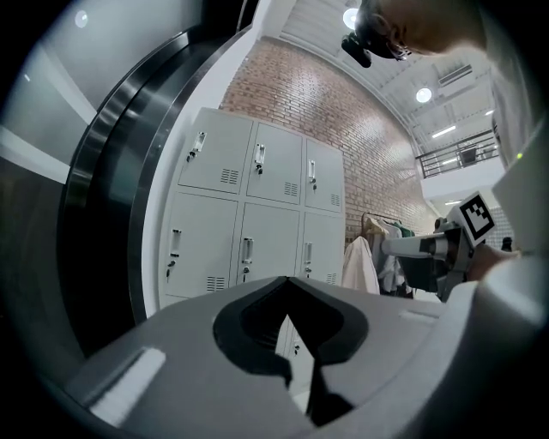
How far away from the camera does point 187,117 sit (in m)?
0.395

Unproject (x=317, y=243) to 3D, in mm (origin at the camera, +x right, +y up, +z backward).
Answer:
(189, -115, -563)

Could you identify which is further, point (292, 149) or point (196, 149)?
point (292, 149)

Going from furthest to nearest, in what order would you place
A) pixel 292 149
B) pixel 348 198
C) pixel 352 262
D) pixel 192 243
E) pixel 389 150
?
1. pixel 389 150
2. pixel 348 198
3. pixel 352 262
4. pixel 292 149
5. pixel 192 243

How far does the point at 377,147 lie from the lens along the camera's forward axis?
1693 millimetres

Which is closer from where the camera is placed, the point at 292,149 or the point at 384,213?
the point at 292,149

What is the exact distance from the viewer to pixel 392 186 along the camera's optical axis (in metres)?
1.716

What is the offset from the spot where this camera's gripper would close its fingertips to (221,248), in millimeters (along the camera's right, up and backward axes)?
(-191, -47, -303)

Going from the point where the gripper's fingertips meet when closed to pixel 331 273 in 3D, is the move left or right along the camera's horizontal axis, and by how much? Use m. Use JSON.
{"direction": "right", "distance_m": 0.262}

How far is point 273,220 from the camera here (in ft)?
1.635

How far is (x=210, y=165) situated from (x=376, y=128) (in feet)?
9.775

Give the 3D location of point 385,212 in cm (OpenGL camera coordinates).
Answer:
(161.4, 9.4, -157.1)

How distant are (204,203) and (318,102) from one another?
2.103 meters

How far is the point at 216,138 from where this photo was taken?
464 millimetres

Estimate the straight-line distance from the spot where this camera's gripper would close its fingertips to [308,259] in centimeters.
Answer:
45.9

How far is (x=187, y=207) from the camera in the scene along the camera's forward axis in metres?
0.385

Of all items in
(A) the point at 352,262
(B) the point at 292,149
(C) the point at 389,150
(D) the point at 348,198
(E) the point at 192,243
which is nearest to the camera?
(E) the point at 192,243

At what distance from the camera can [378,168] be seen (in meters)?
1.615

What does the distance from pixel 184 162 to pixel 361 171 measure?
185.9 cm

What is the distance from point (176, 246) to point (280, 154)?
22.12 inches

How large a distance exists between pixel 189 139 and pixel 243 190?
1.047 ft

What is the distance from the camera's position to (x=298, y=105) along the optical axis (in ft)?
4.341

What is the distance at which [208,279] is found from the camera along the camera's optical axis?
387mm

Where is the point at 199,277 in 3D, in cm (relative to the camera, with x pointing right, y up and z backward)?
(-25.6, -19.8, -37.6)

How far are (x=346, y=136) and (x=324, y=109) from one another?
1.673ft

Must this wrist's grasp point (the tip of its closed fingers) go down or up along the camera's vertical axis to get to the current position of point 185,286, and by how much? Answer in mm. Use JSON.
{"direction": "down", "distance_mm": 178}

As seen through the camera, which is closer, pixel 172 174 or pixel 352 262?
pixel 172 174
